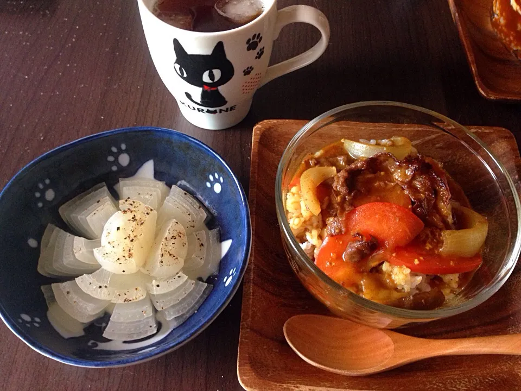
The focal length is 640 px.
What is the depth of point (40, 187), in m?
0.38
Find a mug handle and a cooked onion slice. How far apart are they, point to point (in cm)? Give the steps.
Mug handle: pixel (308, 54), depth ≈ 41.7 cm
Cooked onion slice: pixel (127, 238), depth ≈ 36.1 cm
Gap across the image ≈ 15.7 cm
Depth gap = 41.7 - 36.1 = 5.6 cm
Total distance = √(gap across the image² + depth gap²) = √(15.7² + 5.6²) = 16.7 cm
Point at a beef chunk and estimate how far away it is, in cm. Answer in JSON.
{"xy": [421, 300], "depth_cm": 35.0}
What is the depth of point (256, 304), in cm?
35.9
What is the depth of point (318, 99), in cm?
47.1
